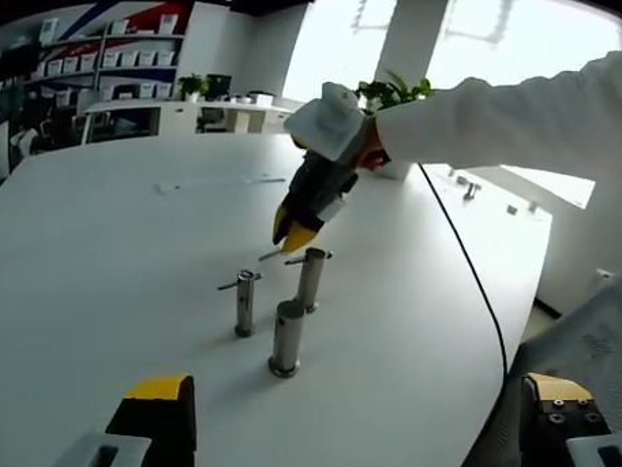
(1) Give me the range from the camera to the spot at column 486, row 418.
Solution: 0.183 metres.
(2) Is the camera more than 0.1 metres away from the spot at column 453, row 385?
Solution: Yep.
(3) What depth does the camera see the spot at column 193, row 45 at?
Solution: 4.082 metres.
